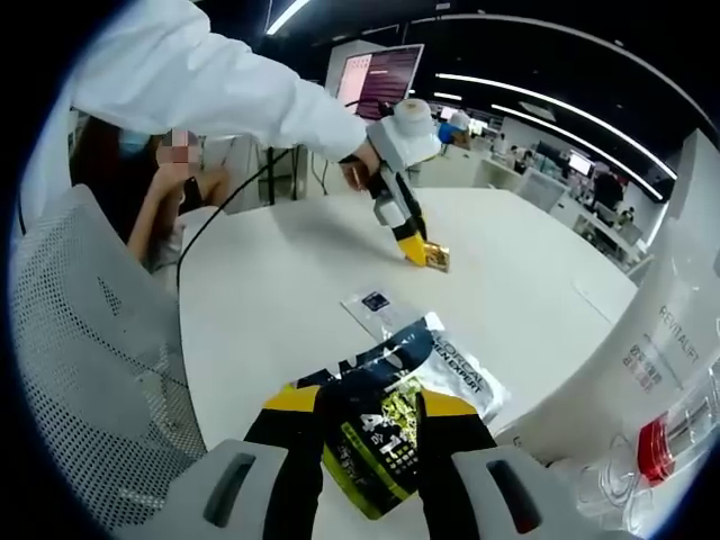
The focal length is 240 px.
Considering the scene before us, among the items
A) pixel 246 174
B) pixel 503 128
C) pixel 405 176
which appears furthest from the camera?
pixel 503 128

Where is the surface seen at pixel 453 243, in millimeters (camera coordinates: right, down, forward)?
(133, -63, 380)

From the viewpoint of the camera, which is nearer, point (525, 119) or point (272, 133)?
point (272, 133)

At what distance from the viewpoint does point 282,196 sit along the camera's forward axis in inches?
78.90

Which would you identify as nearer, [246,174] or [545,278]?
[545,278]

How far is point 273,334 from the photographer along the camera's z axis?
19.6cm

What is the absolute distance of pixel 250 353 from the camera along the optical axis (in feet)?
0.576

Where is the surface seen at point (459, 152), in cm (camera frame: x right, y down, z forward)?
(95.5, -144.8, 227.2)

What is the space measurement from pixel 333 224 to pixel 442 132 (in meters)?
2.868

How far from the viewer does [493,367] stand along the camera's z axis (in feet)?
0.662

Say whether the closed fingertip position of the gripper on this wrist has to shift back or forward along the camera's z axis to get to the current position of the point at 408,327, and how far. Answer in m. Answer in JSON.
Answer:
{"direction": "forward", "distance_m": 0.095}

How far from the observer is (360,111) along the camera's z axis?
529 millimetres

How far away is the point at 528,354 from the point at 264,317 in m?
0.281

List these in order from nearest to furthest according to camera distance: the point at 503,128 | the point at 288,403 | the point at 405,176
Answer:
1. the point at 288,403
2. the point at 405,176
3. the point at 503,128

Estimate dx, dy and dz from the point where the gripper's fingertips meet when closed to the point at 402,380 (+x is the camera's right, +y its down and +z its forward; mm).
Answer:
(11, 24, 50)

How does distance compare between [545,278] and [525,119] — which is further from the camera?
[525,119]

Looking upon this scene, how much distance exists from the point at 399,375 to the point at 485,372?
86mm

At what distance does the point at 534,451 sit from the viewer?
0.074 meters

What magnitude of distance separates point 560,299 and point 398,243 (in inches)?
11.73

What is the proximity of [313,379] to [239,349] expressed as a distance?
0.072 metres

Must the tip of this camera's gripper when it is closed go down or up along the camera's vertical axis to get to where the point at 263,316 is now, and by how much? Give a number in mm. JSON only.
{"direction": "up", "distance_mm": 21}

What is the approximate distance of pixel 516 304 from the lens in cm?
28.4

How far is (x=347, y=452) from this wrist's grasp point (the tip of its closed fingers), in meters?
0.067

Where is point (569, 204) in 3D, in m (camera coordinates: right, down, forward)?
(1.853, -0.731, 1.601)

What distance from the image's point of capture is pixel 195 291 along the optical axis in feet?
0.695

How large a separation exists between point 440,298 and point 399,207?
0.115 metres

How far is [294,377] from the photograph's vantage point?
0.554 feet
